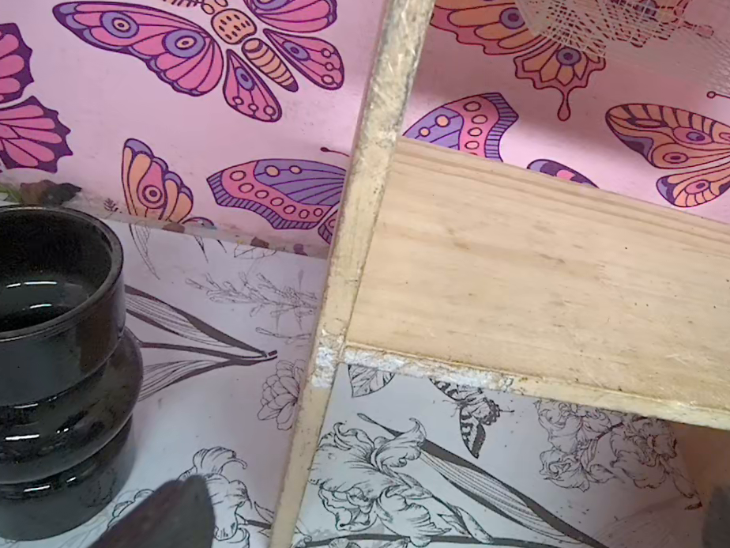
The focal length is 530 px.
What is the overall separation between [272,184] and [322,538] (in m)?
0.33

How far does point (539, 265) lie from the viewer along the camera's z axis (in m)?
0.32

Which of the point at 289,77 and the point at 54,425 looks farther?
the point at 289,77

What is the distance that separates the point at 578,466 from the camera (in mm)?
476

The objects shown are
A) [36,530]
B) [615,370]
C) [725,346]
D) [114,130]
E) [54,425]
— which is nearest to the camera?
[615,370]

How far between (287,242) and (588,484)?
395mm

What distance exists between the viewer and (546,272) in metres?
0.31

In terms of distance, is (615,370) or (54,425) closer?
(615,370)

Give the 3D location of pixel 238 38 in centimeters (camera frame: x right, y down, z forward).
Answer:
(-11.2, -20.5, 49.9)

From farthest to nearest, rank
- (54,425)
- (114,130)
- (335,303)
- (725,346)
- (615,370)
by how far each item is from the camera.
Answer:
(114,130)
(54,425)
(725,346)
(615,370)
(335,303)

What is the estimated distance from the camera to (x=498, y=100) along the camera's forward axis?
1.657ft

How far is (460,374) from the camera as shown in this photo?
258 millimetres

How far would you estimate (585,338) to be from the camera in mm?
280

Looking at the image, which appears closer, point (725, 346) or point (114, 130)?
point (725, 346)

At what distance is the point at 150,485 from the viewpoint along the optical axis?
42.1cm

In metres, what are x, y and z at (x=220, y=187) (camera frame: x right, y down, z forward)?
(-0.149, -0.090, 0.604)

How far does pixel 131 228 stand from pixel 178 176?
6.7 cm

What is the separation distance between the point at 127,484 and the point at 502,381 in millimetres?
289

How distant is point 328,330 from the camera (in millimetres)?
249

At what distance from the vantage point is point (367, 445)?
18.22 inches

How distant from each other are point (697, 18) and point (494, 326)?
1.307ft

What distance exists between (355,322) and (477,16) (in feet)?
1.07

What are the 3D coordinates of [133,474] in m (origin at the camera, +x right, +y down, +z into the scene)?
(-0.155, 0.127, 0.425)
